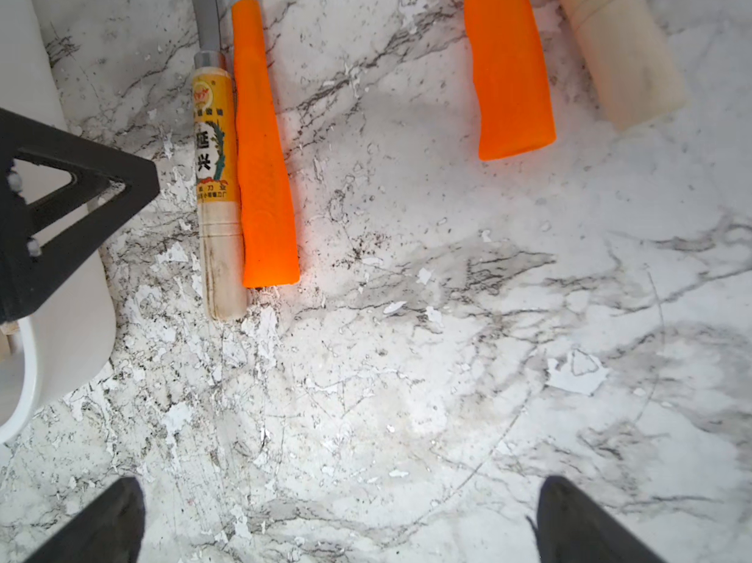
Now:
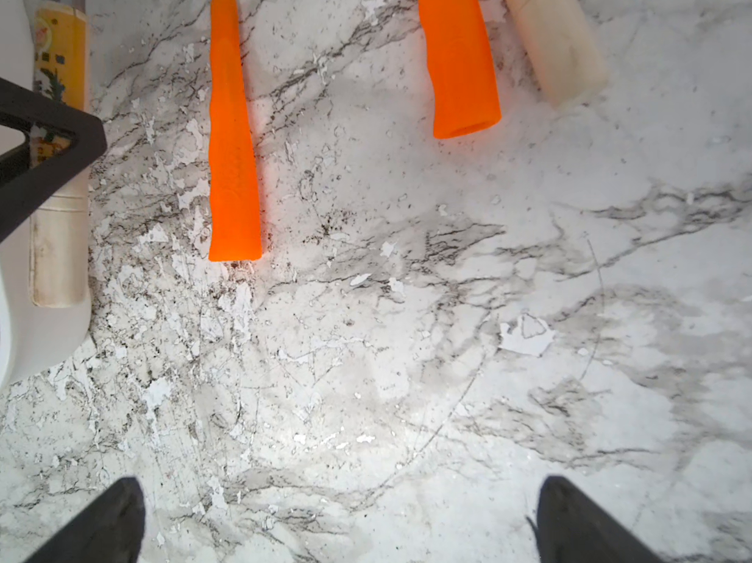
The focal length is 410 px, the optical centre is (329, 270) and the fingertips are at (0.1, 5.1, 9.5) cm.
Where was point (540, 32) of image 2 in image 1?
[607, 48]
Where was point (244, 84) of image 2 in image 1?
[270, 96]
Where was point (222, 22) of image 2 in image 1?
[244, 29]
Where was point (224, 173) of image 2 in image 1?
[255, 192]
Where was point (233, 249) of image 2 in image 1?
[267, 274]
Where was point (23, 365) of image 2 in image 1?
[48, 393]
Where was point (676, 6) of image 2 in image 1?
out of view
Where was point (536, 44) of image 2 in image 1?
[601, 61]
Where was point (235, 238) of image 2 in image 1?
[270, 262]
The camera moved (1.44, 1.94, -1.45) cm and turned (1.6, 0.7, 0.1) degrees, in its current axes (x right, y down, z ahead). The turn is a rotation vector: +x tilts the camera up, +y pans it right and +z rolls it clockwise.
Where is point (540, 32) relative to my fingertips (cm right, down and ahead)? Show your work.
Same point in image 1: (607, 48)
Lens distortion: small
With the camera's turn undone = (607, 48) rotated by (-1.6, -0.7, -0.1) degrees = (595, 64)
Shift in x = 595 - 540 = 55 px
Pixels from centre = 595 - 329 = 266 px
Depth = (focal length · move right - pixels from centre · move ahead) / shift = (410 · 1.44 - 266 · (-1.45)) / 55 = (590.4 - (-385.7)) / 55 = 976.1 / 55 = 17.7 cm
Right of the camera ≈ 9.1 cm
Down from the camera ≈ -9.6 cm
From the fingertips = (right, down, depth) - fingertips = (9.1, -9.6, 17.7) - (0.1, 5.1, 9.5) = (9.0, -14.7, 8.2) cm
Between the fingers? no
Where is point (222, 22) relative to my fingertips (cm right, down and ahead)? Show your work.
Same point in image 1: (244, 29)
Lens distortion: small, but non-square pixels can throw off triangulation
Depth ≈ 23.5 cm
Right of the camera ≈ -6.2 cm
Down from the camera ≈ -13.3 cm
From the fingertips = (right, down, depth) - fingertips = (-6.2, -13.3, 23.5) - (0.1, 5.1, 9.5) = (-6.3, -18.4, 14.0) cm
Between the fingers? no
